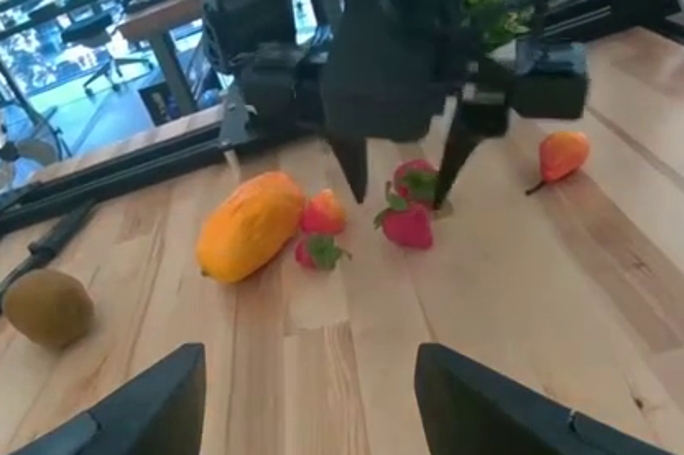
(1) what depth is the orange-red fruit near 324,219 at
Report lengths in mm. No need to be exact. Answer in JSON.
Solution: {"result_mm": 398}
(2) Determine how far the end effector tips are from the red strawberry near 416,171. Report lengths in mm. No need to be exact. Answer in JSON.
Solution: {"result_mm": 301}
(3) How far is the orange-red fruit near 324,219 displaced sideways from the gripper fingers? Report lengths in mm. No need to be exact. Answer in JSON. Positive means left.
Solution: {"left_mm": -28}
